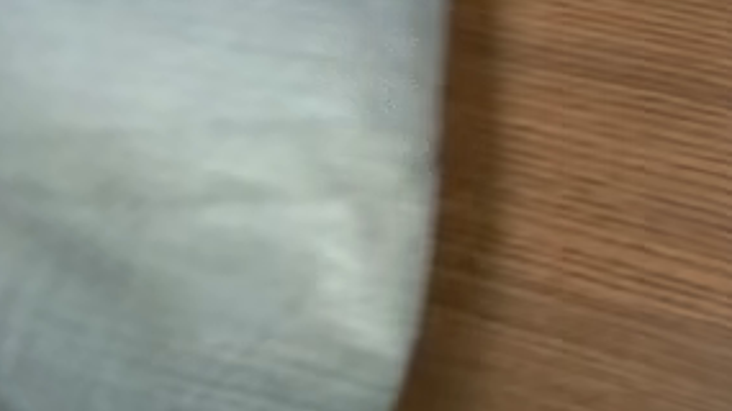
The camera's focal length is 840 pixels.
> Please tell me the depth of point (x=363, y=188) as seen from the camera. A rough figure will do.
23cm
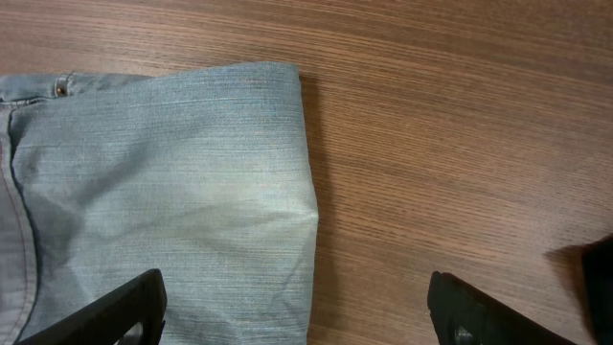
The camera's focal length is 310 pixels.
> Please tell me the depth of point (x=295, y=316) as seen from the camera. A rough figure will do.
24cm
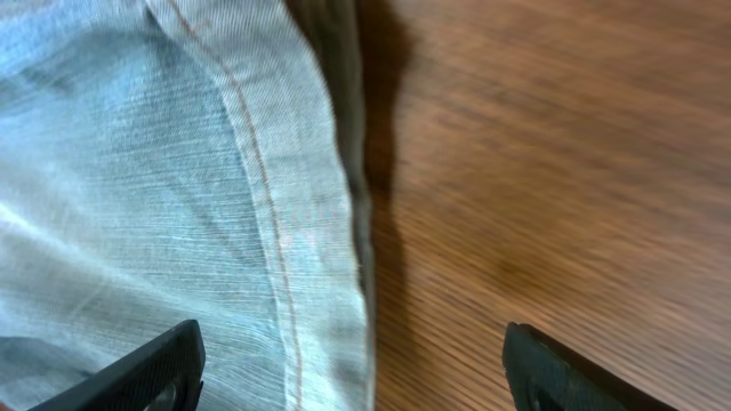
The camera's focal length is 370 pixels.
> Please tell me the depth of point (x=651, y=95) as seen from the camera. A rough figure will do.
9cm
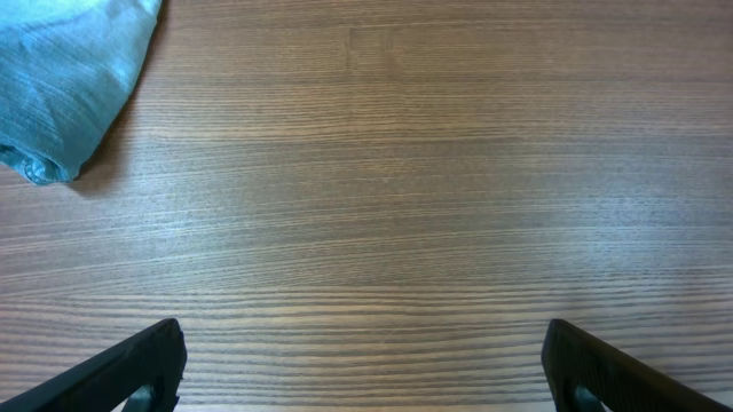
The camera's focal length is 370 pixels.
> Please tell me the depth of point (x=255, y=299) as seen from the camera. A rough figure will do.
29cm
